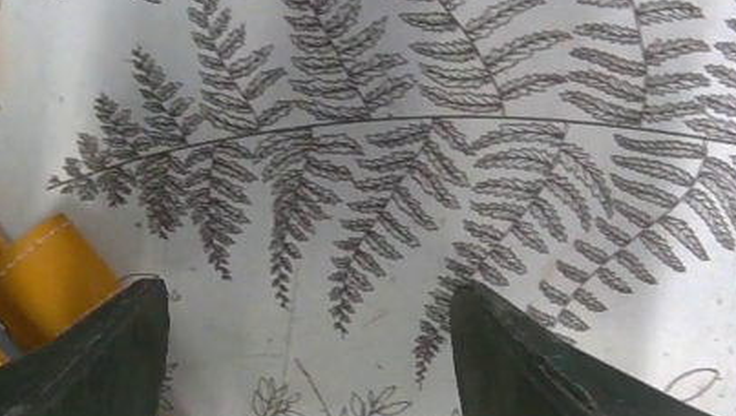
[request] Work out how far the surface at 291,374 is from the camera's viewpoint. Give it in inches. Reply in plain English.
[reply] The surface at 291,374 sits 6.2in from the camera.
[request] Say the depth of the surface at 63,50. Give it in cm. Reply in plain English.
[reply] Relative to the camera, the surface at 63,50 sits at a depth of 15.1cm.
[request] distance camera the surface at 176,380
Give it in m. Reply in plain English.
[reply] From the viewpoint of this photo, the surface at 176,380 is 0.160m away.
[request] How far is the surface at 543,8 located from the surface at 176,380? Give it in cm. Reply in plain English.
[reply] Between the surface at 543,8 and the surface at 176,380, the distance is 10.2cm.
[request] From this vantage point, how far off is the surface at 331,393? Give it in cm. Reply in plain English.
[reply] Relative to the camera, the surface at 331,393 sits at a depth of 15.8cm.
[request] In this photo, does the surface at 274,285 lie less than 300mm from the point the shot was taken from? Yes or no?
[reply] Yes
